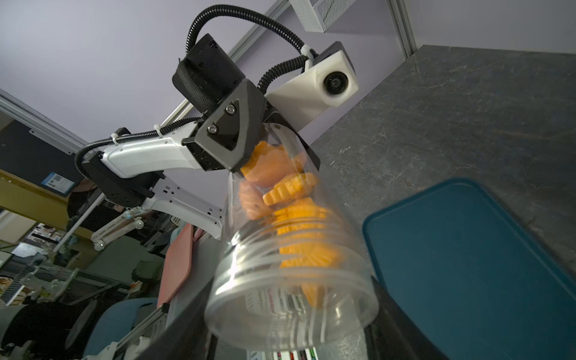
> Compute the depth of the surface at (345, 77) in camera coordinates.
166 mm
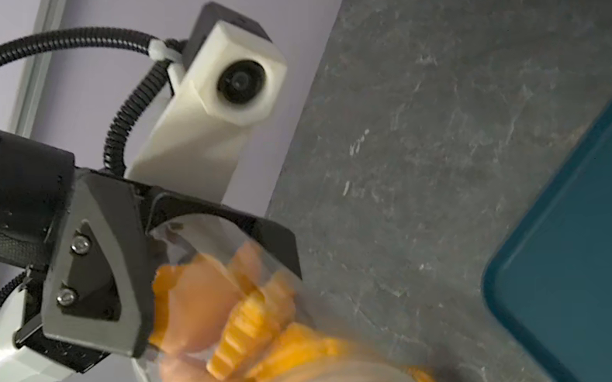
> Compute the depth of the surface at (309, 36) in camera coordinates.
810 mm
